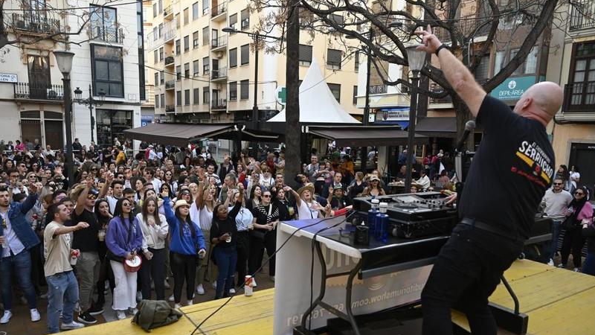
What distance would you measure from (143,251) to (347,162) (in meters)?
9.36

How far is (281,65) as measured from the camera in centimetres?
3239

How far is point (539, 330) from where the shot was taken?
3470mm

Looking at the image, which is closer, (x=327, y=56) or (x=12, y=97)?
(x=12, y=97)

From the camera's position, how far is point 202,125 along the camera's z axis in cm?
1459

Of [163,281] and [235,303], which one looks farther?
[163,281]

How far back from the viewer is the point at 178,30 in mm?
44436

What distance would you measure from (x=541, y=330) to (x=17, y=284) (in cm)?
703

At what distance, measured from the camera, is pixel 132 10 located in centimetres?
2705

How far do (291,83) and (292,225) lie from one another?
22.1 feet

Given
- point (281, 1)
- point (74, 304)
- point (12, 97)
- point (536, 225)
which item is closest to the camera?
point (536, 225)

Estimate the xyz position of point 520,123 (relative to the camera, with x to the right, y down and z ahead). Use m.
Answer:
(1.24, -0.25, 2.18)

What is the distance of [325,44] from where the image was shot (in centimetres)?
3318

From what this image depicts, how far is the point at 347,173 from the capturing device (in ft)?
43.3

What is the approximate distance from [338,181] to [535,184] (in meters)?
7.46

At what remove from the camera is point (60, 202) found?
485 cm

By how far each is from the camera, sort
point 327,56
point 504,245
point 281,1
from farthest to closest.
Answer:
point 327,56 → point 281,1 → point 504,245

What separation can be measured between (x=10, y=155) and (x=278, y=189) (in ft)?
51.8

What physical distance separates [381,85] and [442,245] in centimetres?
2395

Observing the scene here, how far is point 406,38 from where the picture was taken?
1041 cm

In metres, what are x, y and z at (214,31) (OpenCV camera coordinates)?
(-8.17, -13.34, 37.92)

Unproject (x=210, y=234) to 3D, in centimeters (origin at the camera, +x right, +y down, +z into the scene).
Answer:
(-132, 102, 584)
